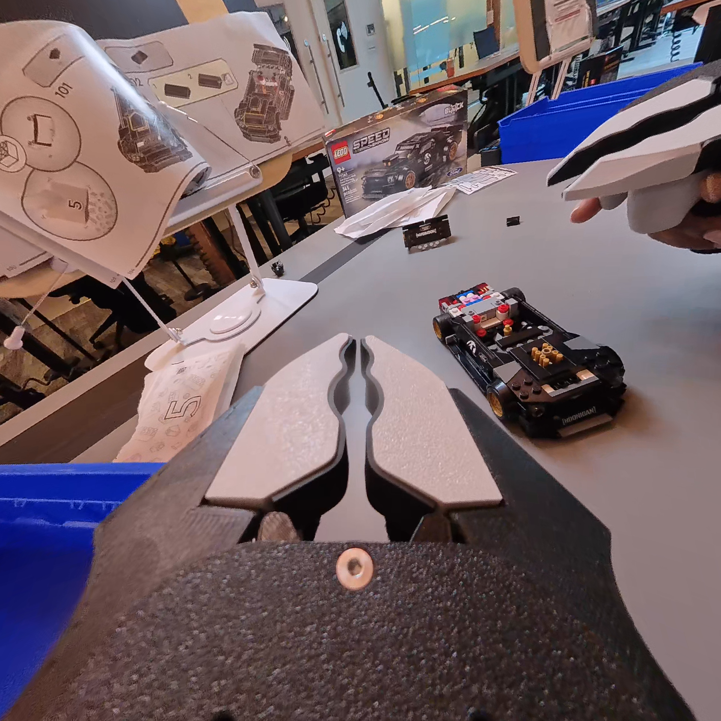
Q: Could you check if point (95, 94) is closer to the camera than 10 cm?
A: no
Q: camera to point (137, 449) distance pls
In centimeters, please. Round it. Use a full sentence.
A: Point (137, 449) has a depth from the camera of 28 cm.
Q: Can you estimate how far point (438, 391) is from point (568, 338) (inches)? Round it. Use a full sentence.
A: The straight-line distance between point (568, 338) and point (438, 391) is 7 in.
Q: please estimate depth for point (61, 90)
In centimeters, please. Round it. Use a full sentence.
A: Point (61, 90) appears at a camera distance of 22 cm.
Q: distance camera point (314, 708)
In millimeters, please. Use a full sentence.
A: From the viewpoint of this photo, point (314, 708) is 36 mm away.
